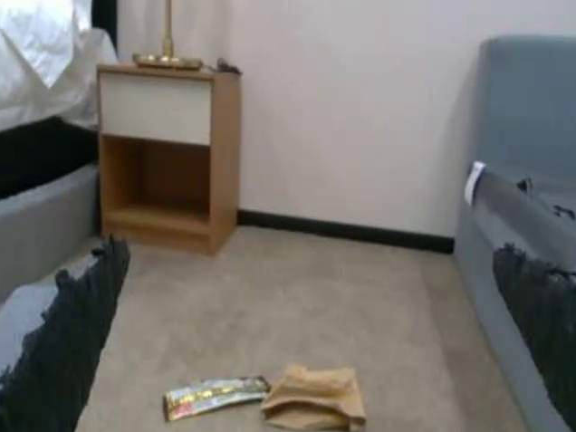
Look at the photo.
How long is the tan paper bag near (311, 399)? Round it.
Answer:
17 cm.
